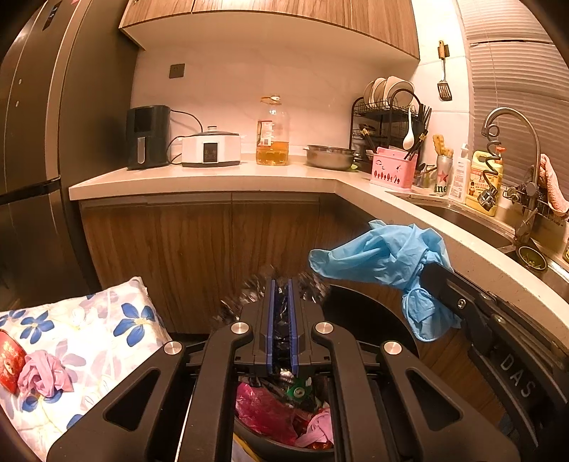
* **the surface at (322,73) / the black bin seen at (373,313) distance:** 1.30 meters
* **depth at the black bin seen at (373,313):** 0.26 meters
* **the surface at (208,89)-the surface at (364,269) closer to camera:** the surface at (364,269)
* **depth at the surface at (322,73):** 1.03 meters
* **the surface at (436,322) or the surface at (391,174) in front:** the surface at (436,322)
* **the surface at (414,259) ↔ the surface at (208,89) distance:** 1.25 meters
